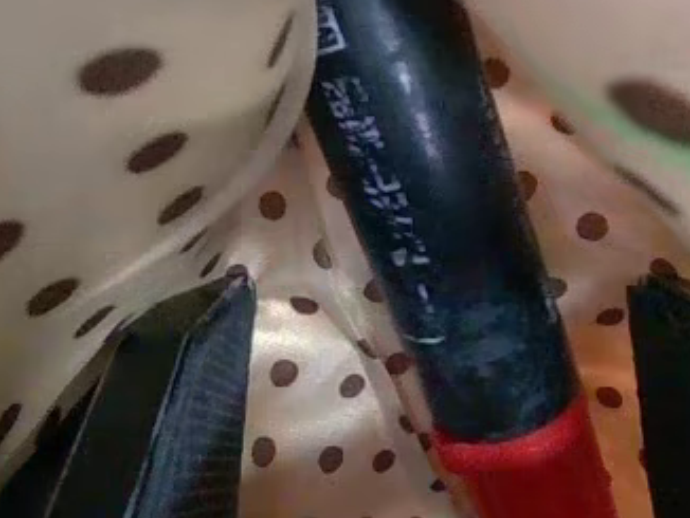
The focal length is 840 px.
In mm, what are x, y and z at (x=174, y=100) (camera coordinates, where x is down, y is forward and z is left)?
(-13, 68, 14)

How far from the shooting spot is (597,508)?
4.46 inches

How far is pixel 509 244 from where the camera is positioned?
9.8cm

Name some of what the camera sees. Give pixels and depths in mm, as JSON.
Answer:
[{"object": "black marker", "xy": [420, 220], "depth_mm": 94}]

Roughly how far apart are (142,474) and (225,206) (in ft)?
0.103

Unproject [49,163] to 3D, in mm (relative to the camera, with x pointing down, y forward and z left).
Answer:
(-7, 65, 23)

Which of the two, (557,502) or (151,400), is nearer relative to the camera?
(151,400)

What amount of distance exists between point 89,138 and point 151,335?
24 mm

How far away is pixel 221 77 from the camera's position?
7.0 cm

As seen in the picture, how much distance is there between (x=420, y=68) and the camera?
0.280ft

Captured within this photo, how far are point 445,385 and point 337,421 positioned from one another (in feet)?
0.158

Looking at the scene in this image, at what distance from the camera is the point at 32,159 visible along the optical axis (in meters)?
0.064

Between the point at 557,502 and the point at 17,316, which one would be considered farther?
the point at 557,502

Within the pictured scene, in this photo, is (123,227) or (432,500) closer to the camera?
(123,227)

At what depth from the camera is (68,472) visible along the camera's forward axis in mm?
67

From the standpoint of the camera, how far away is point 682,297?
0.088 m

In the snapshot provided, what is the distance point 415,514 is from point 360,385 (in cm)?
2.7

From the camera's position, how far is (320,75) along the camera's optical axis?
0.283 ft
